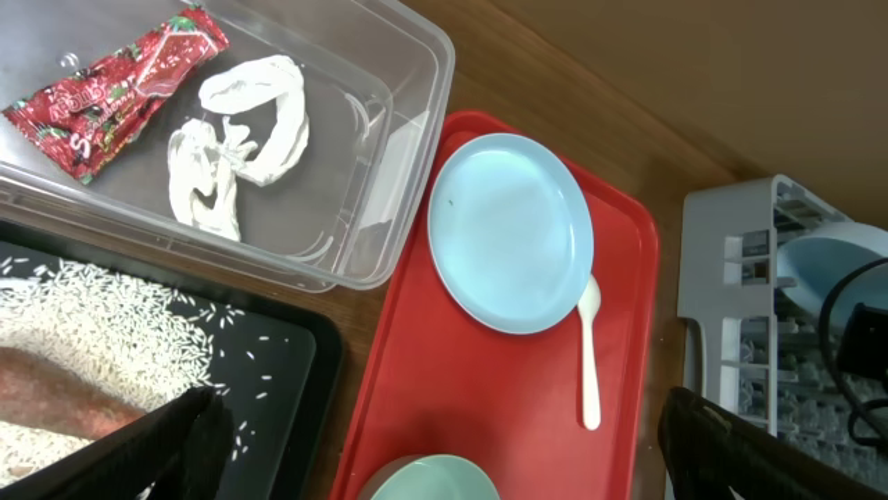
- three-part gripper move to the red wrapper seen at (81, 117) (centimeters; use signs: + is left and down and forward): [22.3, -2.6, 21.0]
- the spoon seen at (590, 300) sideways correction (centimeters; count left as positive): -14.9
- the plate seen at (509, 221) sideways correction (centimeters; count left as positive): -6.2
- the spoon seen at (590, 300) observed depth (centimeters): 45.8
